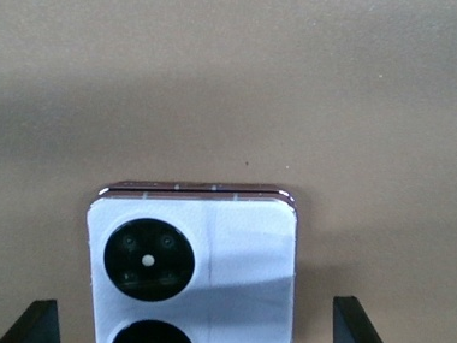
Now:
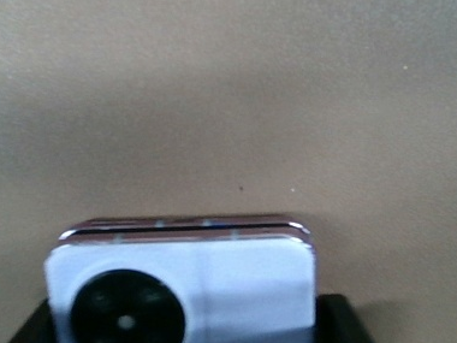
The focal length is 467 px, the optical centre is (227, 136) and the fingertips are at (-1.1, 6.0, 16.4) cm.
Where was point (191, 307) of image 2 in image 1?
[199, 251]
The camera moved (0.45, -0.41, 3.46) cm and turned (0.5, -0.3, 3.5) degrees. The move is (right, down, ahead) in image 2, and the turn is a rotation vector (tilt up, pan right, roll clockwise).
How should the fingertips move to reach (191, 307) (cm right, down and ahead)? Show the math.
Match in image 1: (199, 251)
Lens distortion: small
Corrected for the turn = (199, 251) rotated by (-0.5, 0.3, -3.5) degrees = (209, 257)
Shift in y = 257 − 307 = -50 px
Pixels from centre = 257 − 136 = 121 px
Depth = (focal length × move down − pixels from centre × move ahead) / shift = (467 × (-0.41) − 121 × 3.46) / (-50) = (-191.47 − 418.66) / (-50) = -610.13 / (-50) = 12.2 cm
Right of the camera = (x − centre x) × depth / focal length = (191 − 227) × 12.2 / 467 = -0.9 cm
Down from the camera = (y − centre y) × depth / focal length = (307 − 136) × 12.2 / 467 = 4.5 cm
Offset = (right, down, depth) − fingertips = (-0.9, 4.5, 12.2) − (-1.1, 6.0, 16.4) = (0.2, -1.5, -4.2) cm
Between the fingers? no
